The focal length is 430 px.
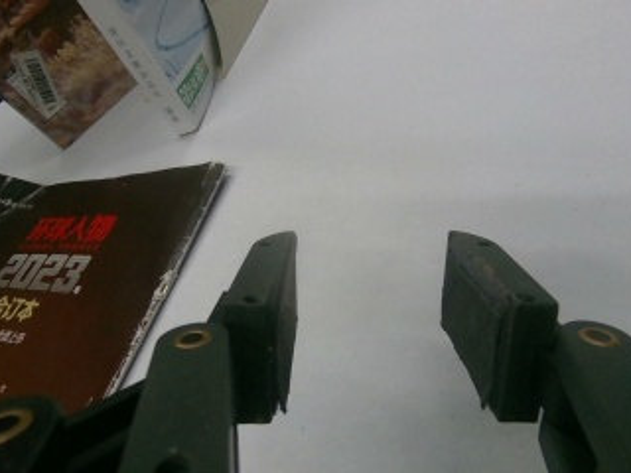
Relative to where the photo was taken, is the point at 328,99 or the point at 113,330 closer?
the point at 113,330

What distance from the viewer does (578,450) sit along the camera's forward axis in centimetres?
6.3

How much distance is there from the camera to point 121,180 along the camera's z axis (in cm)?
26.9

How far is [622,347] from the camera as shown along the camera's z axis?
0.063 metres

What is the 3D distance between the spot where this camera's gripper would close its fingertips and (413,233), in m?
0.055

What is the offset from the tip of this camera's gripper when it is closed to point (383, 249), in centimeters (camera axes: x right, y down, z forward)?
(1.2, -0.2, 5.0)

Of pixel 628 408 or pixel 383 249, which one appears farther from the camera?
pixel 383 249

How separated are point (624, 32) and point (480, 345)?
179 millimetres

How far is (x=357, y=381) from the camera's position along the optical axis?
13.5cm

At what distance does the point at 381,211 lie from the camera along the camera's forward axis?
0.173 m

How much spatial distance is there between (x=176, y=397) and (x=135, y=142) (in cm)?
28.9

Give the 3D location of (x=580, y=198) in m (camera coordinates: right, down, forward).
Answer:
(0.090, -0.013, 0.141)

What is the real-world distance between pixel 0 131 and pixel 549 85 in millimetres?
519

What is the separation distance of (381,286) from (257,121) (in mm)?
148

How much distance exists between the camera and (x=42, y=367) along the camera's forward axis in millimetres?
194

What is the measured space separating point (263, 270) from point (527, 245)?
0.097 m

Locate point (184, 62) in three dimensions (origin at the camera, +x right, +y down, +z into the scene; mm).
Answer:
(-82, -109, 271)

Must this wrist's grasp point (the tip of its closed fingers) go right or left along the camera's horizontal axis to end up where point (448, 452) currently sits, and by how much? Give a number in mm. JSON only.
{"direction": "right", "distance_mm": 22}

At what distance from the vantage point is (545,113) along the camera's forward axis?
170mm

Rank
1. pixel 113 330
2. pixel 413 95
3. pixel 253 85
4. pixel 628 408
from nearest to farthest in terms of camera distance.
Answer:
1. pixel 628 408
2. pixel 113 330
3. pixel 413 95
4. pixel 253 85

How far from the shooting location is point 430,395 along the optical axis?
12.3 centimetres

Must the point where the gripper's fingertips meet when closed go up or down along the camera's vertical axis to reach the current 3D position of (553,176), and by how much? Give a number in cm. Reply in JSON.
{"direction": "up", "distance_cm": 2.8}

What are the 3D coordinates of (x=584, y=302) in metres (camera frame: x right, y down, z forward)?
(0.078, 0.019, 0.121)

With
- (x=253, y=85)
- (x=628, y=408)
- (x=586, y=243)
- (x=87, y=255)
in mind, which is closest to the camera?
(x=628, y=408)

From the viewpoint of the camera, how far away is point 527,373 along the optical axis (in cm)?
7.1

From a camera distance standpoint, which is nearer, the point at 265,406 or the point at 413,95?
the point at 265,406
